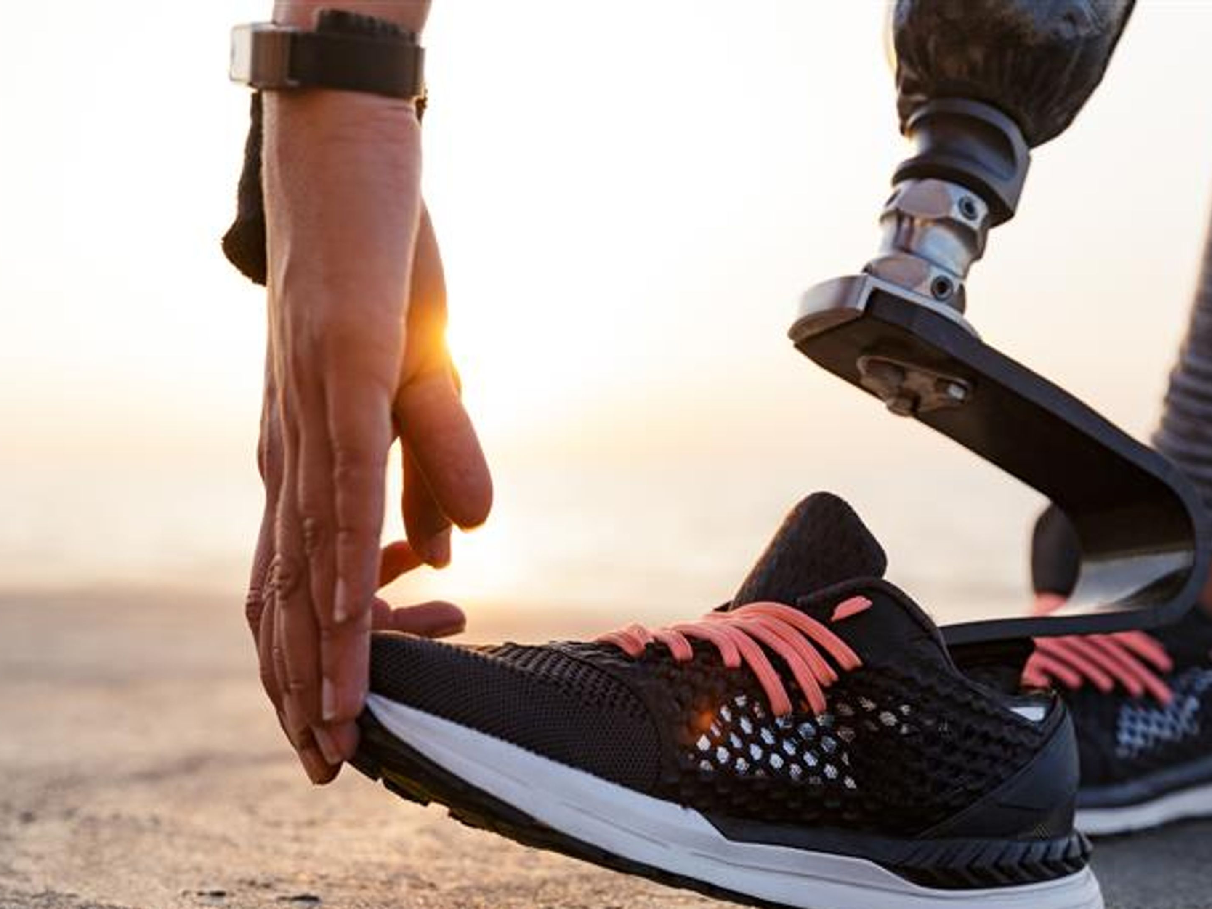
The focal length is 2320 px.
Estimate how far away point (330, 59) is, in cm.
71.9
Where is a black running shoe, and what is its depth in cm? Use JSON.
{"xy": [1181, 720], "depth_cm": 107.4}
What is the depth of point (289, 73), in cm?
72.0
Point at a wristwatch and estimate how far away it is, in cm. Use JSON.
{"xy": [331, 55], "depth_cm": 72.0}
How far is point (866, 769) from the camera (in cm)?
79.9
